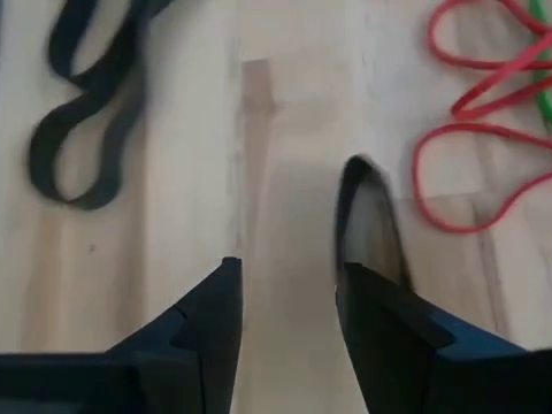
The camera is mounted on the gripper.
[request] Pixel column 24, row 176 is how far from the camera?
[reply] Maybe 17.2 cm.
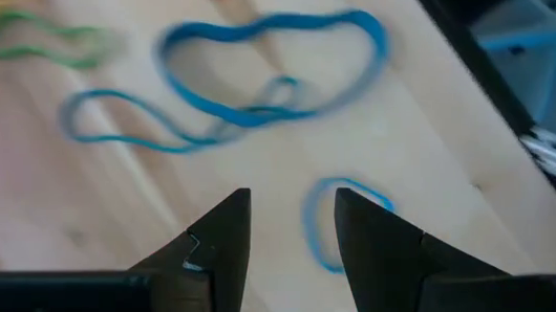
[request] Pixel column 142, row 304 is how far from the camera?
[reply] Maybe 3.5 cm.
